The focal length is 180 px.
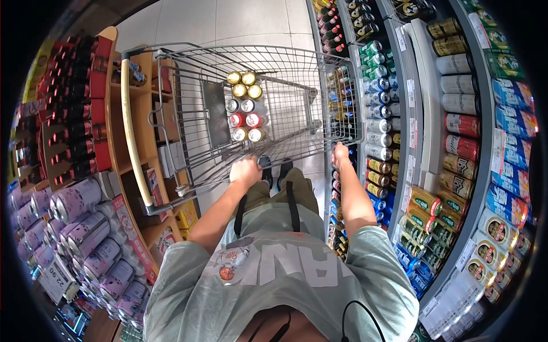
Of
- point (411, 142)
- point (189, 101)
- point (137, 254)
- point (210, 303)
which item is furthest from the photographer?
point (189, 101)

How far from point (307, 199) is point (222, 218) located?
370mm

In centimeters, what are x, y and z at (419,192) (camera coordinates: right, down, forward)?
(52.9, 5.7, 48.1)

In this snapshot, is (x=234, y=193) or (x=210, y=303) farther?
(x=234, y=193)

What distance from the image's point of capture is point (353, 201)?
1.398 ft

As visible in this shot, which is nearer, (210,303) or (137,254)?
(210,303)

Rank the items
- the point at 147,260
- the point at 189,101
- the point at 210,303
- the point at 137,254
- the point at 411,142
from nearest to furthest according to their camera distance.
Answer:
the point at 210,303
the point at 411,142
the point at 137,254
the point at 147,260
the point at 189,101

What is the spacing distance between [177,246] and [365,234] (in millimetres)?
407

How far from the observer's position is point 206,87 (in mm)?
564

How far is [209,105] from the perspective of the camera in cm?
58.8

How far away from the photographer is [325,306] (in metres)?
0.179

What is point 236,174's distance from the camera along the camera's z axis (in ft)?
1.764

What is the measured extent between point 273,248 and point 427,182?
608 millimetres

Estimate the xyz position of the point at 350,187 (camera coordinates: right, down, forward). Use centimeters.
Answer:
(21.1, 3.1, 45.7)

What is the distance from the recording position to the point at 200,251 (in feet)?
1.075

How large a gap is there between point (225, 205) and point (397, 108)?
0.821 m

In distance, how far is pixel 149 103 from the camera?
758 millimetres

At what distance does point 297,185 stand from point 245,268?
0.508 meters

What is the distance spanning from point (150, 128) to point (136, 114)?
15.1 cm

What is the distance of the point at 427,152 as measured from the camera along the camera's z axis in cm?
47.2

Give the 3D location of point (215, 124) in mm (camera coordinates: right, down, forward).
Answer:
(-232, -203, 626)

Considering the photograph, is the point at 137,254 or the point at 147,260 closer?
the point at 137,254

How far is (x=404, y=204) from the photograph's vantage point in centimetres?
55.0
